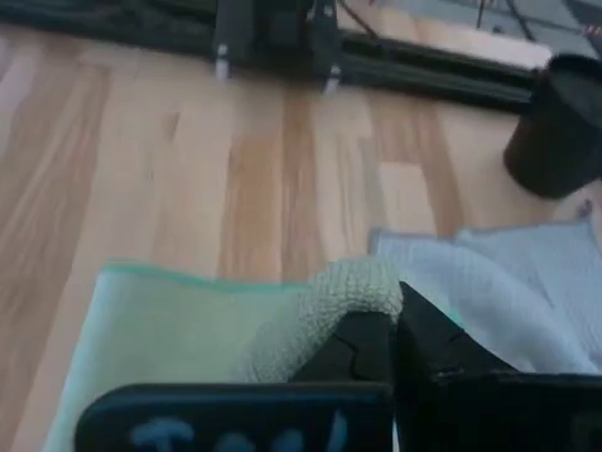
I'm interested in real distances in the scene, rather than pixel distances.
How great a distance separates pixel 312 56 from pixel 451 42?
23.7 cm

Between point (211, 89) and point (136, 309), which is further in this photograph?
point (211, 89)

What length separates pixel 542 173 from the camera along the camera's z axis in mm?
370

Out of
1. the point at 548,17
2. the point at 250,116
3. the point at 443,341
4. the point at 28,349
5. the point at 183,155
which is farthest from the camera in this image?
the point at 548,17

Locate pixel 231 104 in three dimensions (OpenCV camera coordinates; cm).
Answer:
(-6.1, -10.9, 37.5)

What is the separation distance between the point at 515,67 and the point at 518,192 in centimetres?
19.3

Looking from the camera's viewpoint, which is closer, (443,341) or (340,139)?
(443,341)

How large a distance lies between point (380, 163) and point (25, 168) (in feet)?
0.893

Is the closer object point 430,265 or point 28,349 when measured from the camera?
point 28,349

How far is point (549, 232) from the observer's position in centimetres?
36.1

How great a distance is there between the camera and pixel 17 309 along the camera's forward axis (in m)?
0.245

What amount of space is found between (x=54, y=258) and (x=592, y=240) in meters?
0.443

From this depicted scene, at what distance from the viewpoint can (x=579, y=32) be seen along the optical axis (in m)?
2.741

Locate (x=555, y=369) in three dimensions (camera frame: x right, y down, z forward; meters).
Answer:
(0.162, 0.091, 0.245)

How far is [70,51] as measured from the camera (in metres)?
0.373

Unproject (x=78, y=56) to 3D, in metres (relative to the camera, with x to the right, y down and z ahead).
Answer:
(-0.191, -0.147, 0.371)

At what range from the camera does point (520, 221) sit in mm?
365

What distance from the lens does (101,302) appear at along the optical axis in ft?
0.839

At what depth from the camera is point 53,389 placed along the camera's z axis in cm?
22.5

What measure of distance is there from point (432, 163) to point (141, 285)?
0.897 ft

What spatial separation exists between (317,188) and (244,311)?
122 mm

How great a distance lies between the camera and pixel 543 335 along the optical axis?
0.820 feet

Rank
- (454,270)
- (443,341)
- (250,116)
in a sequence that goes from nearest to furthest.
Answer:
1. (443,341)
2. (454,270)
3. (250,116)
